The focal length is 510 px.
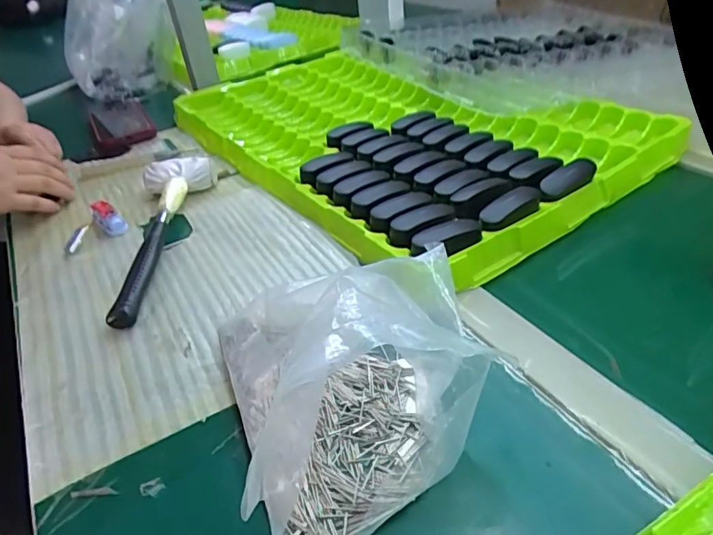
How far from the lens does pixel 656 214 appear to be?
0.481 m

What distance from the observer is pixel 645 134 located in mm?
570

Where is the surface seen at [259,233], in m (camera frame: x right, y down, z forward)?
(-0.097, -0.035, 0.513)

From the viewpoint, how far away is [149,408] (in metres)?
0.351

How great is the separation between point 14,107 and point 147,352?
680 millimetres

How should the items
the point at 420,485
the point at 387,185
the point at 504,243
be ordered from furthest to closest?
the point at 387,185 > the point at 504,243 > the point at 420,485

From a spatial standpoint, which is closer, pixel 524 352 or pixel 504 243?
pixel 524 352

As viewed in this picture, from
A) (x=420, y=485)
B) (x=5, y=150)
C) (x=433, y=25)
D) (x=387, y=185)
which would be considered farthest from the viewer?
(x=433, y=25)

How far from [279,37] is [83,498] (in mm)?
947

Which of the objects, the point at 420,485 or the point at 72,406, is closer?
the point at 420,485

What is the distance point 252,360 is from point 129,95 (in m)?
0.691

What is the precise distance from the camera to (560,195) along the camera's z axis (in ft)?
1.542

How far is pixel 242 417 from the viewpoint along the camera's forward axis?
1.098ft

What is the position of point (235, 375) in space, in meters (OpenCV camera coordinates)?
(-0.084, 0.075, 0.354)

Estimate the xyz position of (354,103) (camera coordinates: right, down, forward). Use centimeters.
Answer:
(-0.4, -24.3, 75.4)

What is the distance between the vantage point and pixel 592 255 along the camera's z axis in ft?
1.453

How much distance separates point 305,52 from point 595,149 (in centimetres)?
65.8

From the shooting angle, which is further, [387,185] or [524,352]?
[387,185]

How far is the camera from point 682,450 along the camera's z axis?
0.293m

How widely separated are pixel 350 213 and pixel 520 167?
17.8 centimetres

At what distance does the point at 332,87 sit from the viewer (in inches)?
31.47

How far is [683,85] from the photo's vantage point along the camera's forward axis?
665 mm

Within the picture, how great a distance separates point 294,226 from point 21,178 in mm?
312
